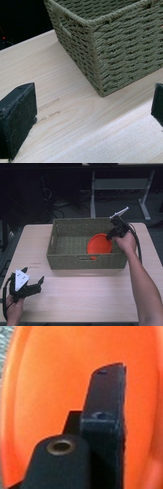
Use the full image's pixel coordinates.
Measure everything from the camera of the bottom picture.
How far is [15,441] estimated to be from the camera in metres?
0.211

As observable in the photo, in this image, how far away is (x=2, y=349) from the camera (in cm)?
23.5

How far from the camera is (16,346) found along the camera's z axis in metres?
0.211

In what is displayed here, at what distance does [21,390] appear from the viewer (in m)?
0.211

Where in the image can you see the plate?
(87, 334)

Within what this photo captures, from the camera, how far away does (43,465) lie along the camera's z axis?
0.067 metres

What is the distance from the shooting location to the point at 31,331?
0.690 ft
